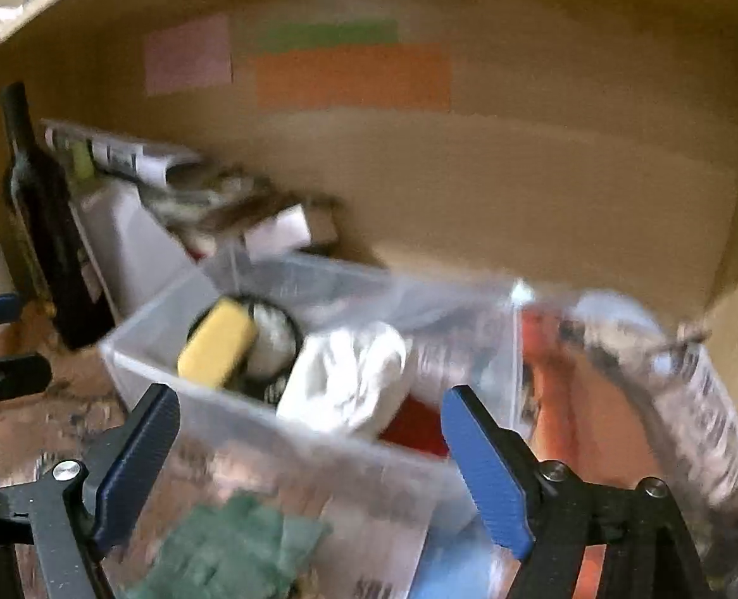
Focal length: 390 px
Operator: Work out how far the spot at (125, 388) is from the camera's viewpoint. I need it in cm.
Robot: 23.3 centimeters
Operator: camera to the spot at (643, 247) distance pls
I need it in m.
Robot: 0.319 meters
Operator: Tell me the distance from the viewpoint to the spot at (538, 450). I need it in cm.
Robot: 25.6 centimeters
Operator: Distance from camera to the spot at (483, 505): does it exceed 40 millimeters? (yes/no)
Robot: yes
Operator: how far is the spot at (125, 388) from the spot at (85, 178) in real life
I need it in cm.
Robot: 24.4 centimeters
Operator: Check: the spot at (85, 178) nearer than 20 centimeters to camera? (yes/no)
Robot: no
